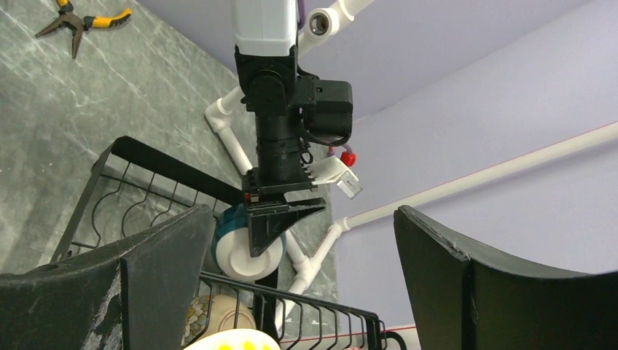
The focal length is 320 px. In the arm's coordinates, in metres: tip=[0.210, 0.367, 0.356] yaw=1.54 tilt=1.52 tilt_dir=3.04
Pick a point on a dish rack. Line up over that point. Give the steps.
Dish rack: at (144, 186)
Spot straight below the gripper: (50, 310)
Gap right in the picture ≈ 0.044 m
Gap up in the picture ≈ 0.176 m
Picture right, in the arm's axes = (cos(yaw), sin(yaw)) = (cos(1.54), sin(1.54)) = (0.031, 1.000)
Picture up, in the arm's axes = (-sin(yaw), cos(yaw)) = (-1.000, 0.031)
Move = gap right · picture right + gap up · picture up = 0.044 · (0.031, 1.000) + 0.176 · (-1.000, 0.031) = (-0.175, 0.049) m
Goal = tip + move = (0.210, 0.367) + (-0.175, 0.049) = (0.035, 0.416) m
Distance to move = √((-0.175)² + 0.049²) = 0.182 m
Lined up before the move (within 0.02 m)? 0.182 ≥ 0.02, so no
